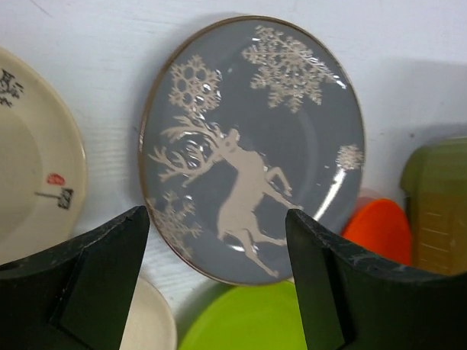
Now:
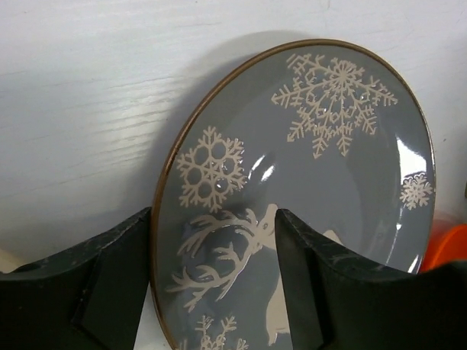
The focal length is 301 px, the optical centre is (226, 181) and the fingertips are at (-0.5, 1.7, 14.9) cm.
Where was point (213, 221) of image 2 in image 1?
[190, 124]
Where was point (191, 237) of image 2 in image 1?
[173, 128]
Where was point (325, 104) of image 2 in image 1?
[282, 69]
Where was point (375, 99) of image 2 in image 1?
[320, 76]
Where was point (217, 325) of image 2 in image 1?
[180, 203]
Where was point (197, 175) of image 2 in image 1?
[183, 86]
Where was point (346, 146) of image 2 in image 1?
[296, 106]
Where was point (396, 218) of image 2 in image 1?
[332, 174]
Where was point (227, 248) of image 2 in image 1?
[196, 149]
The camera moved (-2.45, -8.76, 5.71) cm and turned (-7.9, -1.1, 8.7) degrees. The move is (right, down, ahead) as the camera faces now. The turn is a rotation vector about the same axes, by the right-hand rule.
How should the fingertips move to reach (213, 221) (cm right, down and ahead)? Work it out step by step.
Same point in image 1: (190, 124)
Lens distortion: small
Corrected for the turn = (190, 124) rotated by (7.9, 1.1, -8.7) degrees = (183, 86)
Disparity in y = 86 - 221 = -135 px
Pixels from centre = 86 - 181 = -95 px
Depth = (focal length * move down - pixels from centre * move ahead) / disparity = (301 * (-8.76) - (-95) * 5.71) / (-135) = (-2636.76 - (-542.45)) / (-135) = -2094.31 / (-135) = 15.5 cm
Right of the camera = (x - centre x) * depth / focal length = (213 - 226) * 15.5 / 301 = -0.7 cm
Down from the camera = (y - centre y) * depth / focal length = (221 - 181) * 15.5 / 301 = 2.1 cm
Offset = (right, down, depth) - fingertips = (-0.7, 2.1, 15.5) - (-0.5, 1.7, 14.9) = (-0.2, 0.4, 0.6) cm
Between the fingers? yes
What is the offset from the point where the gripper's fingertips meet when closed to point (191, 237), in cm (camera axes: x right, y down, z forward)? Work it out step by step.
Same point in image 1: (173, 128)
Lens distortion: small
Corrected for the turn = (173, 128) rotated by (7.9, 1.1, -8.7) degrees = (166, 93)
Disparity in y = 93 - 237 = -144 px
Pixels from centre = 93 - 181 = -88 px
Depth = (focal length * move down - pixels from centre * move ahead) / disparity = (301 * (-8.76) - (-88) * 5.71) / (-144) = (-2636.76 - (-502.48)) / (-144) = -2134.28 / (-144) = 14.8 cm
Right of the camera = (x - centre x) * depth / focal length = (191 - 226) * 14.8 / 301 = -1.7 cm
Down from the camera = (y - centre y) * depth / focal length = (237 - 181) * 14.8 / 301 = 2.8 cm
Offset = (right, down, depth) - fingertips = (-1.7, 2.8, 14.8) - (-0.5, 1.7, 14.9) = (-1.2, 1.1, -0.1) cm
Between the fingers? yes
